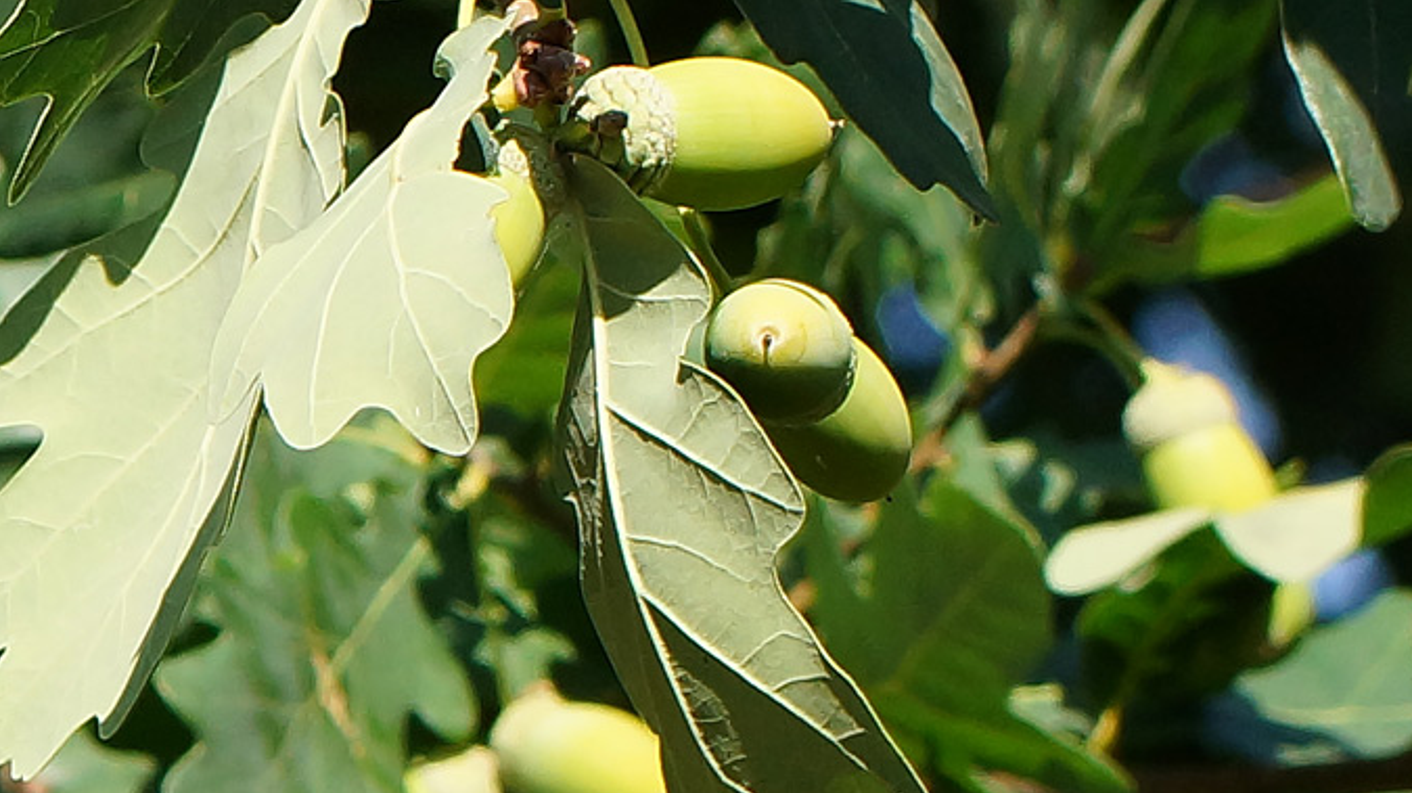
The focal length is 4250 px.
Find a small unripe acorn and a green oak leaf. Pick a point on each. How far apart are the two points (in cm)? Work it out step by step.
Small unripe acorn: pixel (703, 128), depth ≈ 44.1 cm
Green oak leaf: pixel (731, 618), depth ≈ 41.8 cm
Gap across the image ≈ 4.6 cm
Depth gap = 44.1 - 41.8 = 2.3 cm
Distance = √(gap across the image² + depth gap²) = √(4.6² + 2.3²) = 5.1 cm
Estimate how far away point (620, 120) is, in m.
0.44
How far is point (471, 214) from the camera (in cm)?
42.0
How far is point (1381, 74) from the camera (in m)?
0.51
